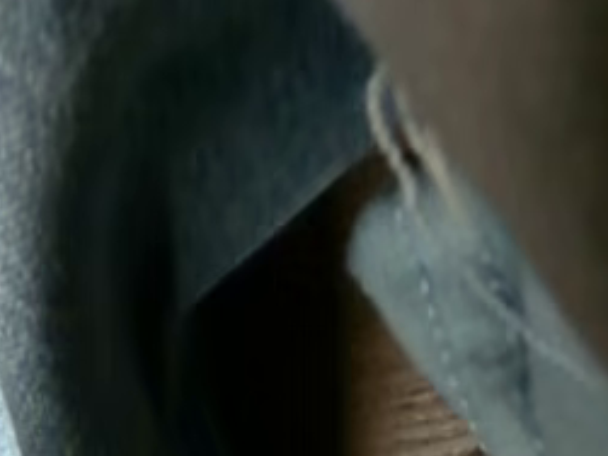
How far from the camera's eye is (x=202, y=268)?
96mm

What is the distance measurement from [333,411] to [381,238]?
26 millimetres

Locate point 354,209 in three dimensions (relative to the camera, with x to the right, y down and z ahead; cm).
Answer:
(0.5, -0.2, 9.0)

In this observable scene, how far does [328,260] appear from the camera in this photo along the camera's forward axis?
94 mm

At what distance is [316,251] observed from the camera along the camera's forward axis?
3.73 inches

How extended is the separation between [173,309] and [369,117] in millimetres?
35

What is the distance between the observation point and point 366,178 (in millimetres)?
88

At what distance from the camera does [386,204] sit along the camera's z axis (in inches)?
3.37

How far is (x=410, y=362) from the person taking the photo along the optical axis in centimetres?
9.2

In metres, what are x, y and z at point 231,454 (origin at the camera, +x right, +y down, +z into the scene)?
(-0.010, 0.033, 0.112)

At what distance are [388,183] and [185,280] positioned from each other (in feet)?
0.091

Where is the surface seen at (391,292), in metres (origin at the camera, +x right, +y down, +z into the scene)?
(0.009, 0.007, 0.088)

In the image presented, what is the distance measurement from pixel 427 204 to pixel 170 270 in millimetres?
32

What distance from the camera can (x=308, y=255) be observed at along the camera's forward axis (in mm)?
95

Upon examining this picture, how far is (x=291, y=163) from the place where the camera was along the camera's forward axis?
0.088 meters

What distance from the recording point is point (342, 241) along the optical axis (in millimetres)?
92
